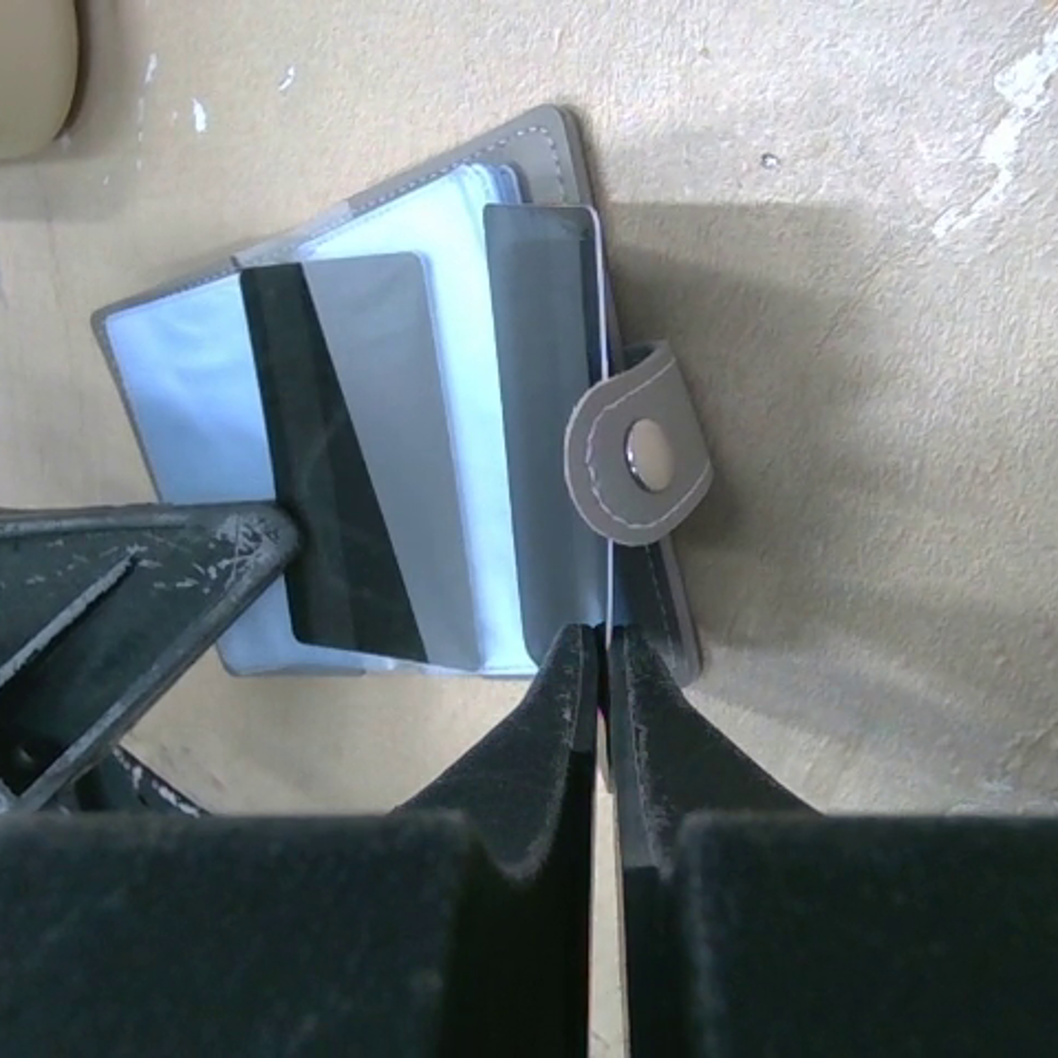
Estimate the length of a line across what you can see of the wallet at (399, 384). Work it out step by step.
Real span ≈ 9.9 cm
Endpoints: (332, 209), (513, 676)
Apparent span = √((513 - 332)² + (676 - 209)²) = 501 px
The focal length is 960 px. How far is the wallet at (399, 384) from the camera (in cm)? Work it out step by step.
Depth = focal length × real span / apparent span = 960 × 9.9 / 501 = 19.0 cm
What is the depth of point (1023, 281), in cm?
12.2
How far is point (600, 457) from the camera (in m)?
0.135
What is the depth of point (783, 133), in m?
0.136
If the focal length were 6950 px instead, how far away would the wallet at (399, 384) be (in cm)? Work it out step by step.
Depth = focal length × real span / apparent span = 6950 × 9.9 / 501 = 137.3 cm
